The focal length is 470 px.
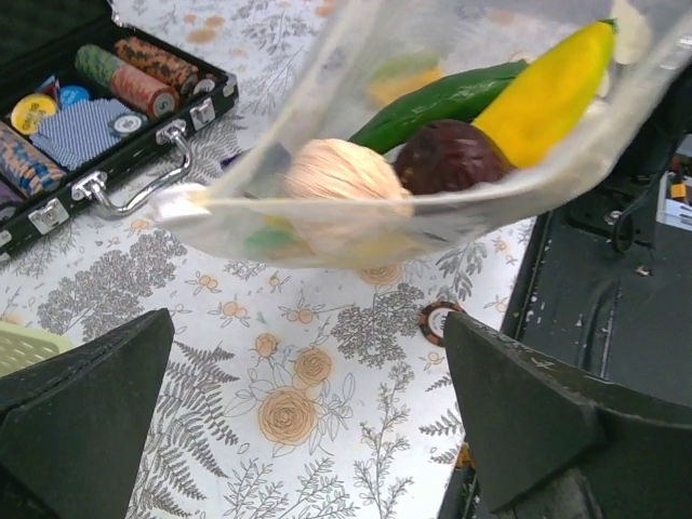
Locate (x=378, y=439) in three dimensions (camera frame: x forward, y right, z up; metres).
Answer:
(0.314, 0.022, -0.121)

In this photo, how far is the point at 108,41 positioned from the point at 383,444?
1.785 feet

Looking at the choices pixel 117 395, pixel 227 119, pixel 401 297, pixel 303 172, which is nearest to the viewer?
pixel 117 395

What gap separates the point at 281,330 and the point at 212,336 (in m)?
0.054

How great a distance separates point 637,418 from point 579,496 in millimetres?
19

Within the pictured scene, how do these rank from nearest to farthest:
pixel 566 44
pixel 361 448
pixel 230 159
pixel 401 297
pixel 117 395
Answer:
pixel 117 395 < pixel 566 44 < pixel 361 448 < pixel 401 297 < pixel 230 159

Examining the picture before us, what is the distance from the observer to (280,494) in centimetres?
29.0

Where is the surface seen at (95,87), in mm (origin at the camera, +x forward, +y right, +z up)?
(506, -284, 196)

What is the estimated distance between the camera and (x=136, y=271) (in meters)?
0.385

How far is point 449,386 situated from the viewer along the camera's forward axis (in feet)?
1.111

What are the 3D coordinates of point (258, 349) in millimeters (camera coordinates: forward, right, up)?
(348, -66, -68)

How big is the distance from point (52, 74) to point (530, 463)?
61.8 cm

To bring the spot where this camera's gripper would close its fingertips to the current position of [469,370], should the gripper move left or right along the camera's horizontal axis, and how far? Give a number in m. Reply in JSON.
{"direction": "right", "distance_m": 0.046}

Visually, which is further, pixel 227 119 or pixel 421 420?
pixel 227 119

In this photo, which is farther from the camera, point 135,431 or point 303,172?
point 303,172

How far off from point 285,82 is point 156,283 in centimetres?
30.4

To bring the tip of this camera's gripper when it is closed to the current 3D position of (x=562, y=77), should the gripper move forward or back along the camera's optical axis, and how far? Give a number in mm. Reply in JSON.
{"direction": "forward", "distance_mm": 47}

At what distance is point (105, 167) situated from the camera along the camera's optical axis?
41.0 cm

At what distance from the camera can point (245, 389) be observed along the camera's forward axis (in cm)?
32.9

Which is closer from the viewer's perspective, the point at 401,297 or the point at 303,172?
the point at 303,172

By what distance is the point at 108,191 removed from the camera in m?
0.438

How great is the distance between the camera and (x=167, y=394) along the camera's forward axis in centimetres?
32.4

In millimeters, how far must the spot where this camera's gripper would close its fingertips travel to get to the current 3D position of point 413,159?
81

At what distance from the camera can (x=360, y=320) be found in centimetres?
36.8

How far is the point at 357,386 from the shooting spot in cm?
33.5

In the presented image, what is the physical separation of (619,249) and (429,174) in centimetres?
30.6

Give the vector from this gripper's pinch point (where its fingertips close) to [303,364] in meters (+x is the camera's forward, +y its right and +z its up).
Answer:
(0.194, -0.019, -0.058)
